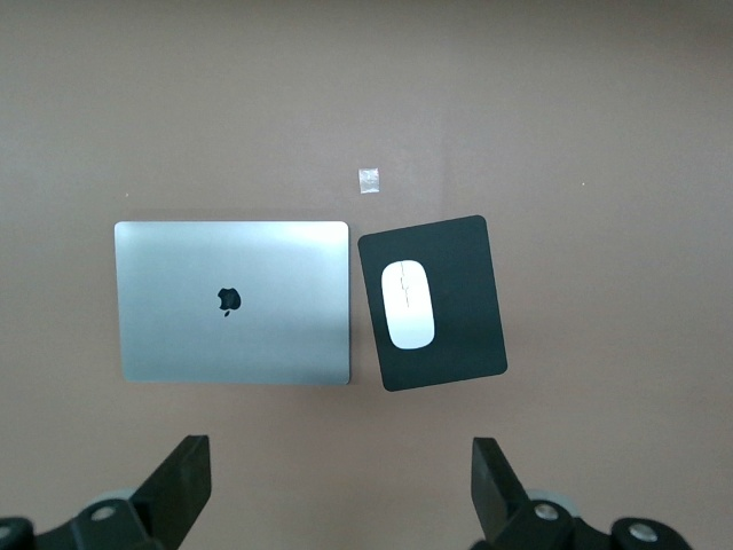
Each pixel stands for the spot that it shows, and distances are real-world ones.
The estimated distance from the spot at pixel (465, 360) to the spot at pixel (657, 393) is 25.1 cm.
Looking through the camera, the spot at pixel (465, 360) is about 57.1 cm away.
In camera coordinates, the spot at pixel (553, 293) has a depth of 55.7 cm.
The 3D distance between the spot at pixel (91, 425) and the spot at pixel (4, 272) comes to 23.6 cm.
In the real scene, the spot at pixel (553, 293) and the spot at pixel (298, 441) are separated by 38.5 cm, point to point.
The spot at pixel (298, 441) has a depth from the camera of 59.4 cm.
